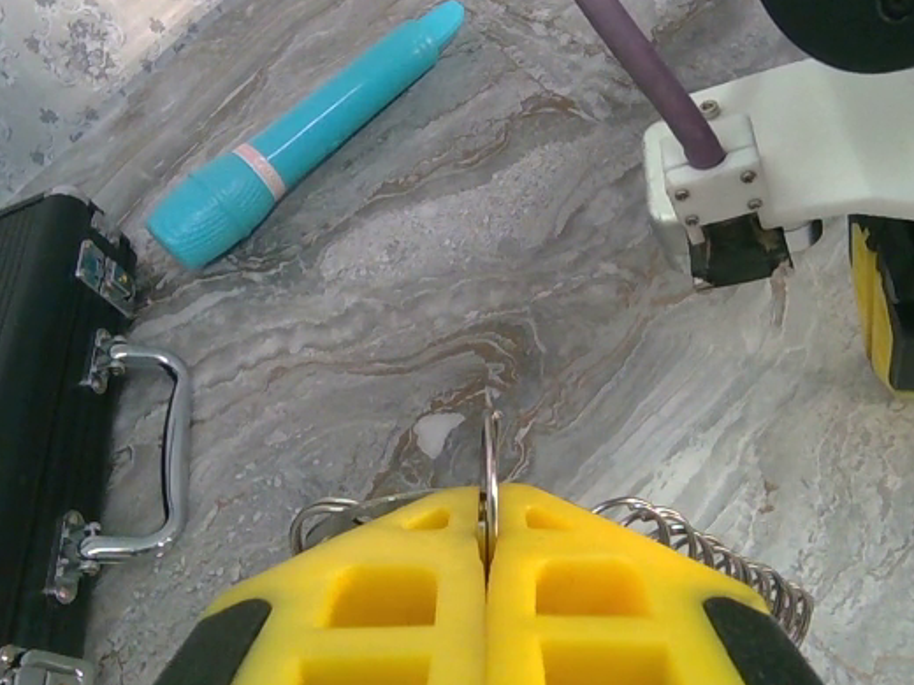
Operator: my fingertips and the teal pen at pixel (224, 199): how far apart, in inches? Answer in JSON.
Robot: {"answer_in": 12.3}
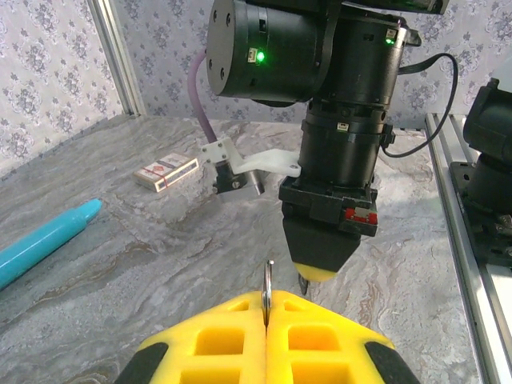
Operator: my fingertips and the teal pen at pixel (18, 258): how far apart, in inches? Answer in JSON.
Robot: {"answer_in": 14.6}
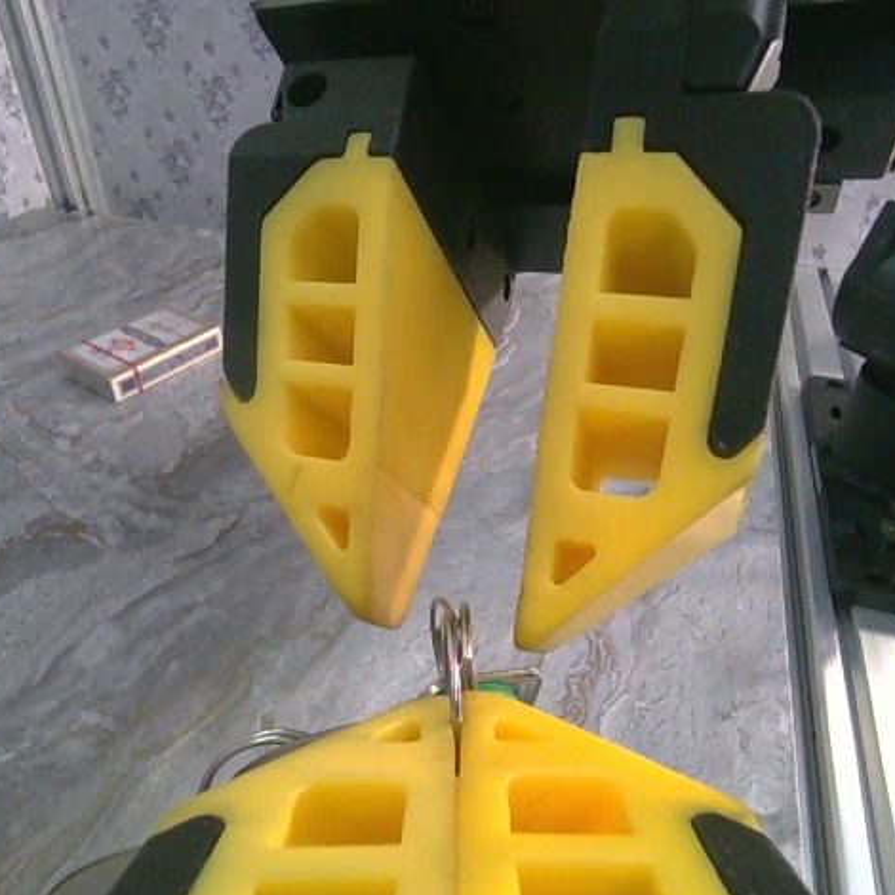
Operator: my fingertips and the small box at pixel (120, 362): how far apart, in inches? Answer in JSON.
Robot: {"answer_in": 17.3}
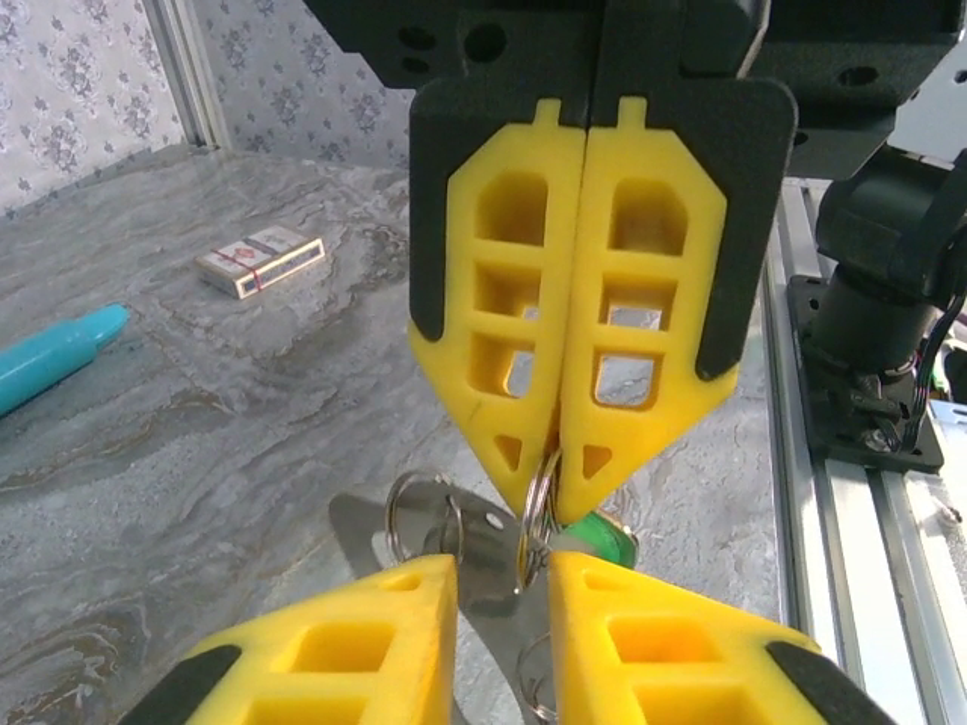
Operator: my fingertips and the teal pen at pixel (58, 351): how far apart, in inches? Answer in JSON.
Robot: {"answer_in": 16.1}
